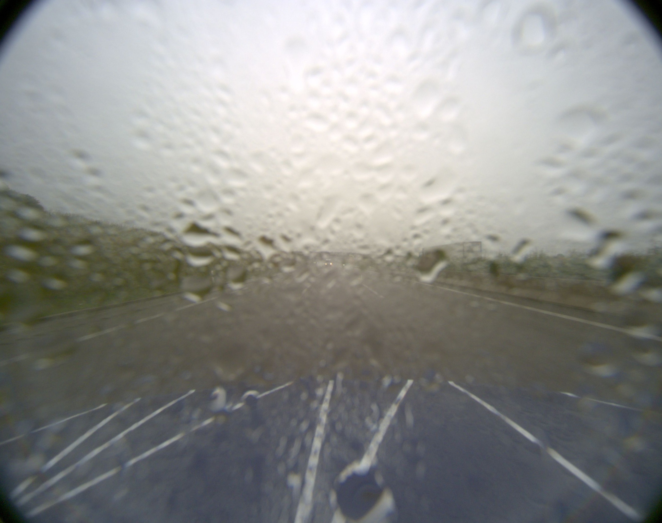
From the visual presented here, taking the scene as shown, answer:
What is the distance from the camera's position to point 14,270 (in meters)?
9.76

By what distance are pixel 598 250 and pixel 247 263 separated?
36273 mm

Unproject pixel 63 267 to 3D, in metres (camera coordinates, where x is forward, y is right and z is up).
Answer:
(11.71, -13.56, -0.16)

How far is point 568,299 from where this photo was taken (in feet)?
22.4

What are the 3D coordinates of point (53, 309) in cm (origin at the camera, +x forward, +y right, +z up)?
(929, -1114, -182)

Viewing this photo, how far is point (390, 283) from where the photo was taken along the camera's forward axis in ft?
51.7

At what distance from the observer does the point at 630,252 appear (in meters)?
6.48

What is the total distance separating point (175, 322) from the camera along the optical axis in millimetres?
6860

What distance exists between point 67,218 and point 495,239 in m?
49.9

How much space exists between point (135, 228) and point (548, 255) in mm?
40274

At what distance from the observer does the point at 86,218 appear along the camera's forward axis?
26163mm

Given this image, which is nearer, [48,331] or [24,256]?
[48,331]

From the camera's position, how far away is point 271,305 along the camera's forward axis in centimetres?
915

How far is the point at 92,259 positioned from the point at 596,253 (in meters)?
23.1

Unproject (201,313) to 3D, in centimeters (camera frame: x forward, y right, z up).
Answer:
(800, -450, -169)

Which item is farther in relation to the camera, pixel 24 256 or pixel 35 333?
pixel 24 256

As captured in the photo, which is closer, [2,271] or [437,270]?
[2,271]

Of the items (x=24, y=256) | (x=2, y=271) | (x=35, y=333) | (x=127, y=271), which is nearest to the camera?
(x=35, y=333)

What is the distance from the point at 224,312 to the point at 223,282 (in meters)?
13.8

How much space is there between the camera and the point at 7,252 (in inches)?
412

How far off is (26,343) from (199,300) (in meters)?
5.68

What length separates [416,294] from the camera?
10812 mm

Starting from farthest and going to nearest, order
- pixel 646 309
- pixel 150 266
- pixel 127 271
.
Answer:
pixel 150 266
pixel 127 271
pixel 646 309
